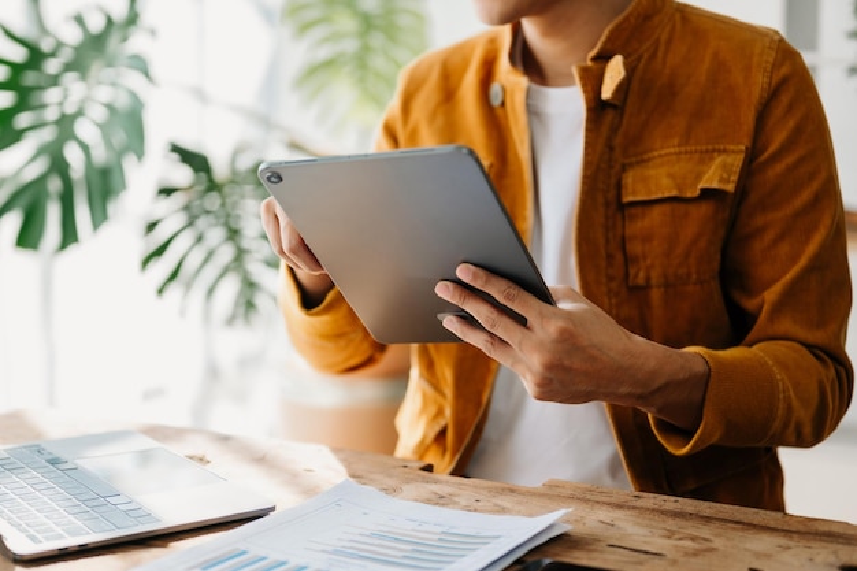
What length does the pocket flap near [682, 173] have?
A. 0.2 feet
B. 0.8 feet
C. 0.4 feet

C.

How about the tablet near [401, 230], does it exceed 1 foot across?
A. Yes
B. No

B.

Please estimate the real-world length of the tablet near [401, 230], taking its longest visible dimension.
A. 1.7 feet
B. 0.9 feet

B.

What's the camera's distance to the tablet near [401, 230]?
A. 1.8 feet
B. 4.5 feet
C. 2.8 feet
D. 1.1 feet

B.

I'd like to know which is nearer the camera: the monstera leaf near [212, 236] or the white t-shirt near [514, 411].
A. the monstera leaf
B. the white t-shirt

B.

The chest pocket near [678, 212] less wide than 0.2 feet?
A. Yes
B. No

B.

Say the depth of the chest pocket near [678, 212].
A. 27.0 feet
B. 15.7 feet
C. 5.3 feet
D. 9.2 feet

C.

